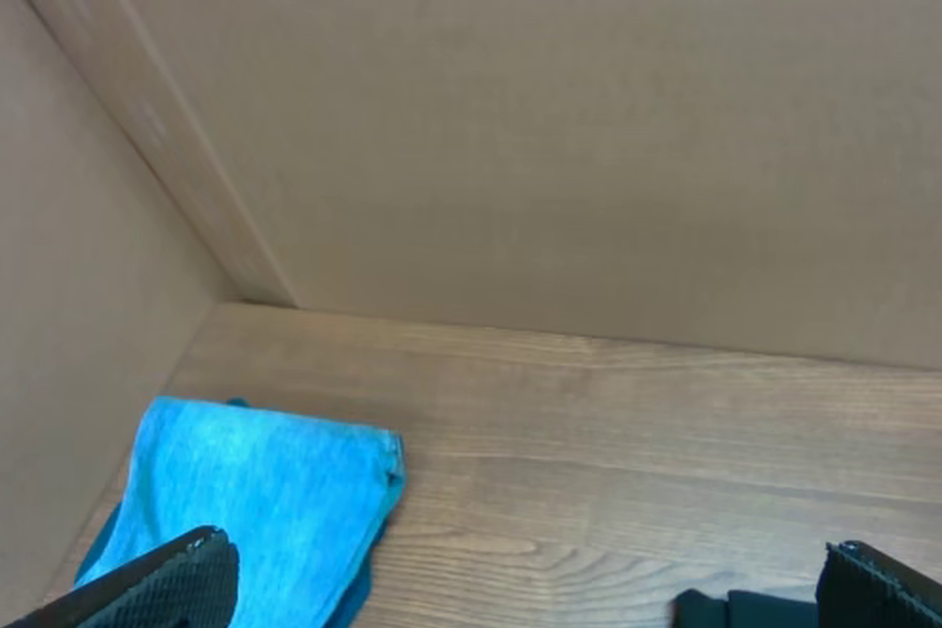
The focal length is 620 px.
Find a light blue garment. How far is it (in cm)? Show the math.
Pixel: (288, 478)
Endpoints: (129, 485), (352, 576)
Apparent size = sqrt((352 - 129)**2 + (576 - 485)**2) = 241 px
True size ~ 21.6 cm
Distance = focal length * true size / apparent size = 620 * 21.6 / 241 = 55.6 cm
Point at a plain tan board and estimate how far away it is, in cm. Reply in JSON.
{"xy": [77, 282], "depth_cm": 60.6}
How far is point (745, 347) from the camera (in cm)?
71.8
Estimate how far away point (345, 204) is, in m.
0.632
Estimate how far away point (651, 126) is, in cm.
50.2
